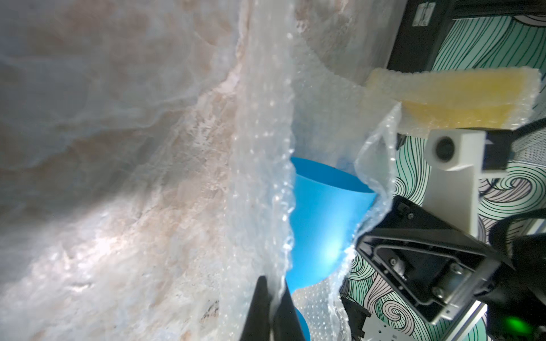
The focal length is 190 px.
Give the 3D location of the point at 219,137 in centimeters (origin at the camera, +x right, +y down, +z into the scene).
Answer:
(-3.0, -2.0, 11.5)

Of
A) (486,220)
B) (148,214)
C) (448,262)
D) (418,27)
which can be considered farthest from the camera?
(486,220)

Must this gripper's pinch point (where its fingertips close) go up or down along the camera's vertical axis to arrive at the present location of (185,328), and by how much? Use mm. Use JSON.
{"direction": "down", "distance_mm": 63}

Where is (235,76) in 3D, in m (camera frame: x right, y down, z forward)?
(-0.019, -0.052, 0.109)

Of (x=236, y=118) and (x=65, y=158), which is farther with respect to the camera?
(x=236, y=118)

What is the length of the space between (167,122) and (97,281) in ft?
0.252

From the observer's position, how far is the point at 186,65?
3.47 inches

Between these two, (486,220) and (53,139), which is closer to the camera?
(53,139)

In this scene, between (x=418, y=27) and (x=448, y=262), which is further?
(x=418, y=27)

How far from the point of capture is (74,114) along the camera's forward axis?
0.066 meters

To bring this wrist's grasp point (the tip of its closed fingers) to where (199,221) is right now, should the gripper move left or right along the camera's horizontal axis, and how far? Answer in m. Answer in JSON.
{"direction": "left", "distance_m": 0.046}

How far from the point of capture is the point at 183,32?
83mm

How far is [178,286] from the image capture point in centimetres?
12.9

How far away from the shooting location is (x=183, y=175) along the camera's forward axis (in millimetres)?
105

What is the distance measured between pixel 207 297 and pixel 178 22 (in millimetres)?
173

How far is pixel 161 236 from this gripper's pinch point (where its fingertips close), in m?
0.064

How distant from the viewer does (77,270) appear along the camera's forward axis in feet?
0.269

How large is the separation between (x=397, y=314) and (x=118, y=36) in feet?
3.445

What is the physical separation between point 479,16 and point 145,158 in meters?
0.770

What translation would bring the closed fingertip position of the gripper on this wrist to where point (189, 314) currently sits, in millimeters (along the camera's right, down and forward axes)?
(-62, 51, 52)

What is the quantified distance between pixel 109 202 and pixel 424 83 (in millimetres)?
344

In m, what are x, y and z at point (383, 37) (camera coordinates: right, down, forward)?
(0.170, -0.190, 0.283)

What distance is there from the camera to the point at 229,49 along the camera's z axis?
10.1cm

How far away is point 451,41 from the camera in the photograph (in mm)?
522

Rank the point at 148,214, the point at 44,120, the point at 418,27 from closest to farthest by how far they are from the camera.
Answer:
1. the point at 44,120
2. the point at 148,214
3. the point at 418,27

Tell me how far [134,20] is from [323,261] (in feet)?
0.535

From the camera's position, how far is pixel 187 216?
0.381 ft
